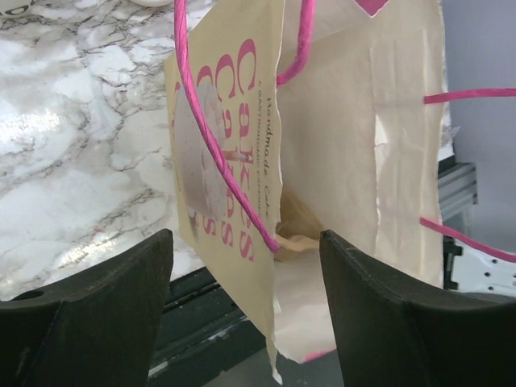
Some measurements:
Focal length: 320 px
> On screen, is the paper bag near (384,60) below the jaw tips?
No.
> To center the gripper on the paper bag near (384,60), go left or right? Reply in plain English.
To reach the paper bag, the hand has to go right.
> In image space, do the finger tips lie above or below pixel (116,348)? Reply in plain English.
In the picture, the finger tips are above pixel (116,348).
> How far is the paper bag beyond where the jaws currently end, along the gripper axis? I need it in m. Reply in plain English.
For the fingertips to be even with the paper bag, the arm must advance 0.119 metres.
